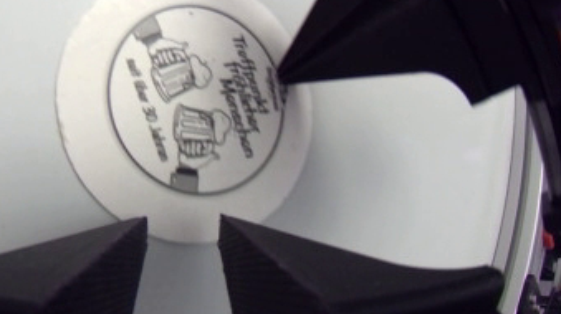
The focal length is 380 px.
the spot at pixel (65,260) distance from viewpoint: 2.3 in.
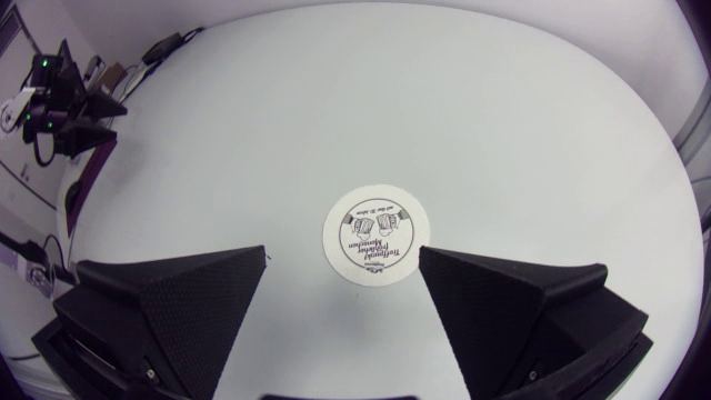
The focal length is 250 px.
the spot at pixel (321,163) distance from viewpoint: 11.4 in.
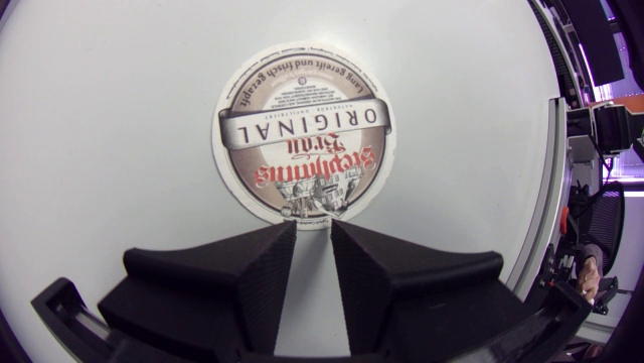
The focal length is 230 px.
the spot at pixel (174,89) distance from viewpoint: 4.0 in.
